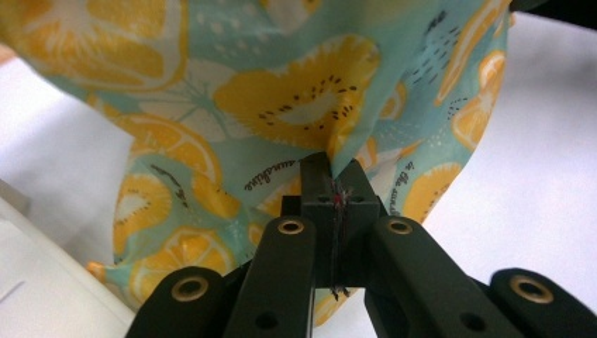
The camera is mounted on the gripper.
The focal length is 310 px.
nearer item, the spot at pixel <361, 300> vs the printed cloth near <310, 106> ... The printed cloth near <310, 106>
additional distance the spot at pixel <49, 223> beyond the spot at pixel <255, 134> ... 8cm
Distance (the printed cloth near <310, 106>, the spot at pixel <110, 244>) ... 15cm
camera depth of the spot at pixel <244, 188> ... 12cm
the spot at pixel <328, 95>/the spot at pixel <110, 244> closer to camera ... The spot at pixel <328, 95>
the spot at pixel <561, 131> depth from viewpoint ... 22cm
